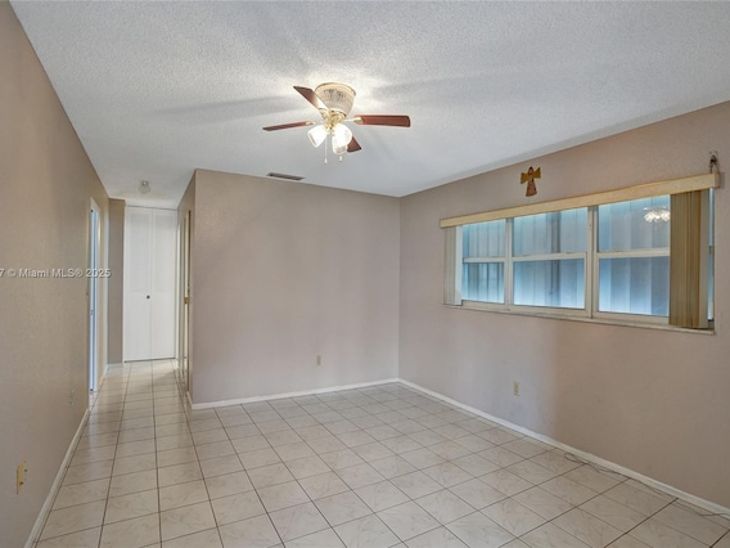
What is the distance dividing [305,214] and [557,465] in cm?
346

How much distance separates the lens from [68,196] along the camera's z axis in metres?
2.78

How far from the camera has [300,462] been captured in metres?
2.92

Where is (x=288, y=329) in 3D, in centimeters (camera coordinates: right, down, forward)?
(-88, 64, 451)

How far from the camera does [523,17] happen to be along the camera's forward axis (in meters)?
1.65

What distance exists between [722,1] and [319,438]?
11.7 ft

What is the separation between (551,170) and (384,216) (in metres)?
2.28

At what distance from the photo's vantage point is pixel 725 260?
2407mm

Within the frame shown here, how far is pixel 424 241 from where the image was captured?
16.0ft

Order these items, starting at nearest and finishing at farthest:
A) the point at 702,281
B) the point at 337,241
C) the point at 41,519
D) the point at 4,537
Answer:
the point at 4,537, the point at 41,519, the point at 702,281, the point at 337,241

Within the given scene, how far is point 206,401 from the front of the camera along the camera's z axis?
4.04 metres

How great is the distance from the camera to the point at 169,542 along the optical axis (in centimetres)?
201

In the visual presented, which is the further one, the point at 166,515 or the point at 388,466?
the point at 388,466

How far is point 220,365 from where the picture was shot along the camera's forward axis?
410 centimetres

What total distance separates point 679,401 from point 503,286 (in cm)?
169

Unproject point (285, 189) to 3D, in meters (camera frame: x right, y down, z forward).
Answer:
(-0.91, -0.97, 4.50)

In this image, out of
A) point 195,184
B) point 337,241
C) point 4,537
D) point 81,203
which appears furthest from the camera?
point 337,241

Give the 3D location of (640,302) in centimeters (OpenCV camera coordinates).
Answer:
(200, 21, 288)

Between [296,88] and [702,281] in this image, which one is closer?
[296,88]

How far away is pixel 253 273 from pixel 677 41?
3785 mm

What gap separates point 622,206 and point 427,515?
102 inches

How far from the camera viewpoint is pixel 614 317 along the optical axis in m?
3.01

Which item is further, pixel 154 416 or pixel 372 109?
pixel 154 416
